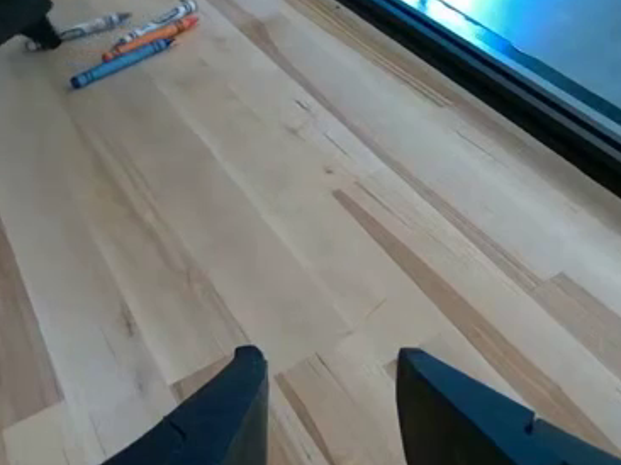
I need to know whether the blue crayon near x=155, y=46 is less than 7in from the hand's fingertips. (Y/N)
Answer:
N
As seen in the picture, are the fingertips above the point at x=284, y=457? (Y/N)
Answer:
Y
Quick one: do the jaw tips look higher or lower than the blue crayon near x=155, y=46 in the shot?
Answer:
lower
